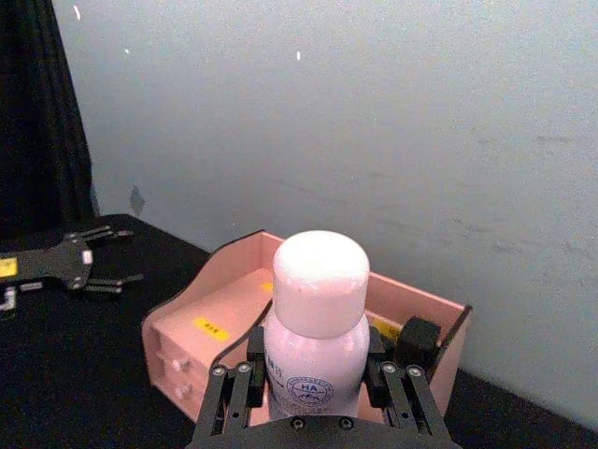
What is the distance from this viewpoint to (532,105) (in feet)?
1.139

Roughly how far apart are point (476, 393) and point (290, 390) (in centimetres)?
38.2

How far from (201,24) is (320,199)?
0.339 m

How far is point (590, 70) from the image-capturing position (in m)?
0.315

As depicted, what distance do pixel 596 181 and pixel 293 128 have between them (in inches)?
13.99

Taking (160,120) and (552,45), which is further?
(160,120)

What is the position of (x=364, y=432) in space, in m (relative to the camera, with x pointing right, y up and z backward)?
(0.019, -0.057, -0.099)

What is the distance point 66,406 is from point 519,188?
52.9 cm

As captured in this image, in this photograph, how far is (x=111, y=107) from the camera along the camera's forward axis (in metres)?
0.824

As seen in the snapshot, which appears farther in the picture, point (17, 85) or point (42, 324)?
point (17, 85)

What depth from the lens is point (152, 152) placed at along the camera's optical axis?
2.548 ft

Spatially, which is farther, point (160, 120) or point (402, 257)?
point (160, 120)

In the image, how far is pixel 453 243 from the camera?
43.5 centimetres

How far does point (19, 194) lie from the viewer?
2.921 feet

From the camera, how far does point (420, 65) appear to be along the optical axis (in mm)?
398

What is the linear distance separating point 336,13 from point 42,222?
35.72 inches

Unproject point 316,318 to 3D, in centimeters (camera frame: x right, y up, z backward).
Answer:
(0.6, -3.0, -11.8)

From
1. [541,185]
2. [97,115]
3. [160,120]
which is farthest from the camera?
[97,115]

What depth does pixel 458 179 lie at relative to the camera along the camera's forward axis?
41.0cm

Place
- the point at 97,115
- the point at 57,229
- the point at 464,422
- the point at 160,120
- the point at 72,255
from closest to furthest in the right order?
the point at 464,422 → the point at 72,255 → the point at 160,120 → the point at 57,229 → the point at 97,115

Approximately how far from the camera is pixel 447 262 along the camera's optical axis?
0.446 meters

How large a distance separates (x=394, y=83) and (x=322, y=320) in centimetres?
37.5

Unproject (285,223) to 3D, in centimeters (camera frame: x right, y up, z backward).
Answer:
(-1.8, 0.3, -59.7)
